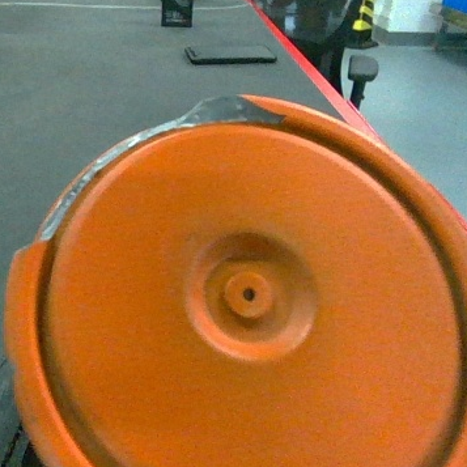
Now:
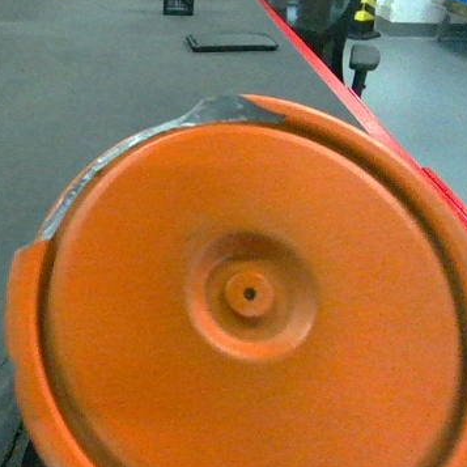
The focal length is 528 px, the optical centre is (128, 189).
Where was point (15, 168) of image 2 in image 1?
[11, 184]
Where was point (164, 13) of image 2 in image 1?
[162, 25]
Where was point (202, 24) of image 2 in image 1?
[200, 36]
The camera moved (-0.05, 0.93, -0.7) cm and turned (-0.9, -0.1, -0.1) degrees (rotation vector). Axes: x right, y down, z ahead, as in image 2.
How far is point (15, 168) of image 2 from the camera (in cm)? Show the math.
In image 1: (11, 184)
Lens distortion: small
Corrected for the turn = (11, 184) rotated by (0.9, 0.1, 0.1) degrees = (12, 176)
Parallax in y = 176 - 168 = 8 px, too small to triangulate
Estimated depth ≈ 60.1 cm
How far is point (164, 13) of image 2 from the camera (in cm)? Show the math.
In image 1: (162, 25)
Lens distortion: small
Corrected for the turn = (162, 25) rotated by (0.9, 0.1, 0.1) degrees = (163, 16)
Parallax in y = 16 - 13 = 3 px, too small to triangulate
Estimated depth ≈ 126.4 cm
